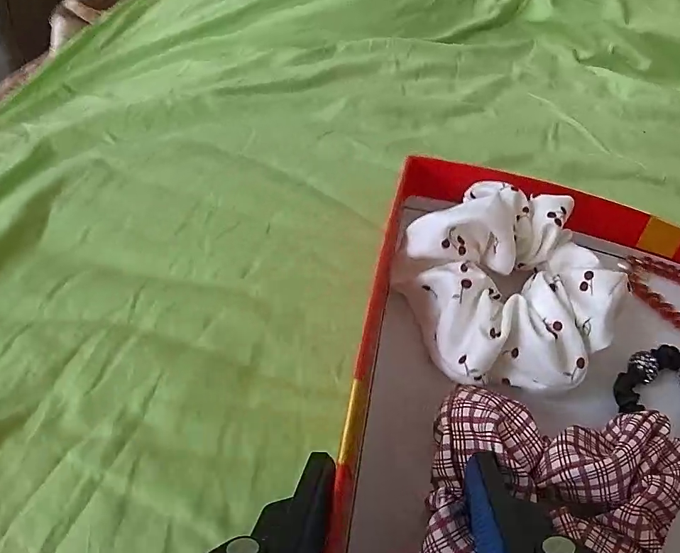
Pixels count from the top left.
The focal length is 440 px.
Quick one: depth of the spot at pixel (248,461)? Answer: 0.133 m
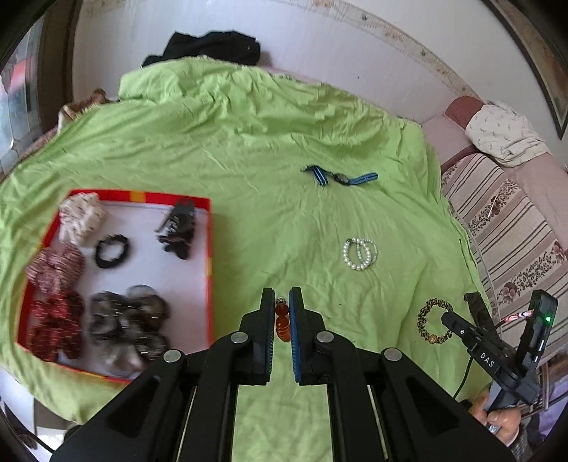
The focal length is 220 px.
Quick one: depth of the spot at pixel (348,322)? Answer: 0.290 m
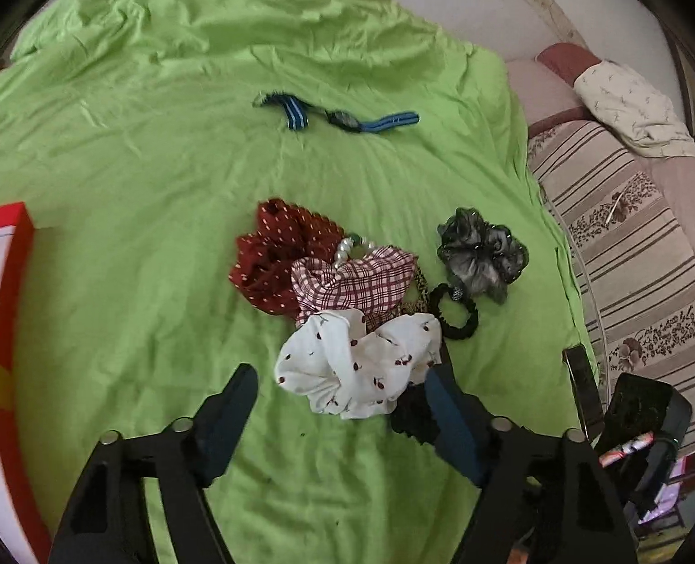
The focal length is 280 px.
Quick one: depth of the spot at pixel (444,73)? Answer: 0.368 m
